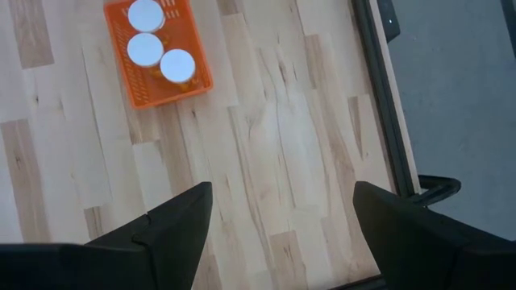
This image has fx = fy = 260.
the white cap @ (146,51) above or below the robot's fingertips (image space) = above
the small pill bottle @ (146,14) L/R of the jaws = left
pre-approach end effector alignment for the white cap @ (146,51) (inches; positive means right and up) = [-6, 2]
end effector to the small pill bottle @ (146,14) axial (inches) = 11
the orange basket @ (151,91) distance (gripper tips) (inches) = 14
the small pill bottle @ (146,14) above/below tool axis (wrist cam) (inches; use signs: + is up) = 4
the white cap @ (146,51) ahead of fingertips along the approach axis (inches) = 11
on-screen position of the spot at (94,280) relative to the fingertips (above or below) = below
